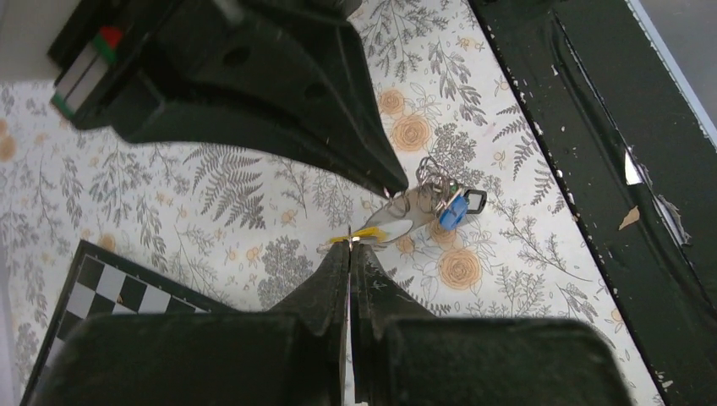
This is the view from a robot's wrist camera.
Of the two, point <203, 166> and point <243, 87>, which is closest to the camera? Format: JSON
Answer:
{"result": "point <243, 87>"}
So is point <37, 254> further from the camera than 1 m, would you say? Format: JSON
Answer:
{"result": false}
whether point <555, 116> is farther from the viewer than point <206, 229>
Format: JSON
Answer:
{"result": false}
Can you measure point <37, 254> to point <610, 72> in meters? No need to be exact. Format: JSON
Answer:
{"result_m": 0.73}
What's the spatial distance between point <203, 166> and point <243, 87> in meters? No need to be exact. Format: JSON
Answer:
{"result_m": 0.38}
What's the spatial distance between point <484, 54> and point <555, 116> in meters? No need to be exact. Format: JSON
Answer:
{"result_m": 0.10}
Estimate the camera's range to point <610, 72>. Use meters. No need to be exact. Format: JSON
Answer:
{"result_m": 0.34}
